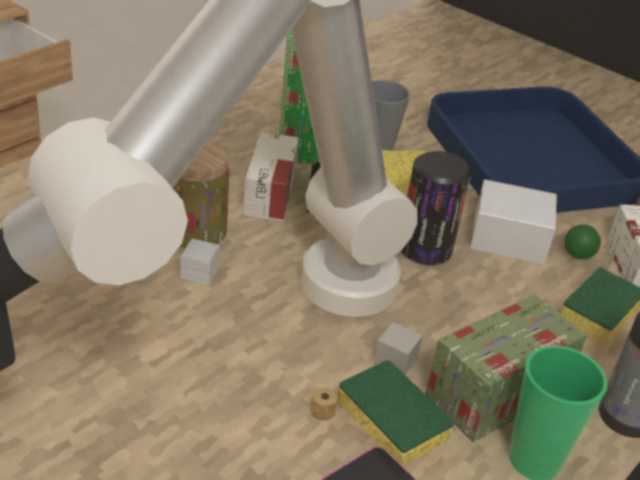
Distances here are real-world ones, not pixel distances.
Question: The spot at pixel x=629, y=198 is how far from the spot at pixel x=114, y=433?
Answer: 747 mm

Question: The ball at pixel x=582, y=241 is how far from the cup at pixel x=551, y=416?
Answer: 364 mm

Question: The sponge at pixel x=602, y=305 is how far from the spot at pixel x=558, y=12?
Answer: 745 mm

